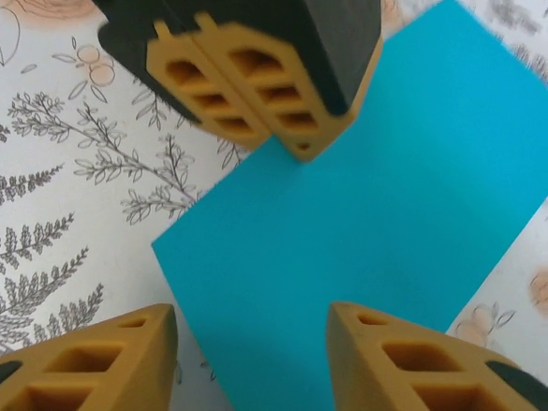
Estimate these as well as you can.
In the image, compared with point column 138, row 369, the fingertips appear higher.
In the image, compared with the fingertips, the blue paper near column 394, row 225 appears higher.
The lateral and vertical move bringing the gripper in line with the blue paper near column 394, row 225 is 52 millimetres to the right and 1 millimetre up.
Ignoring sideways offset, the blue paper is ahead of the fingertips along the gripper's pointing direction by 45 millimetres.
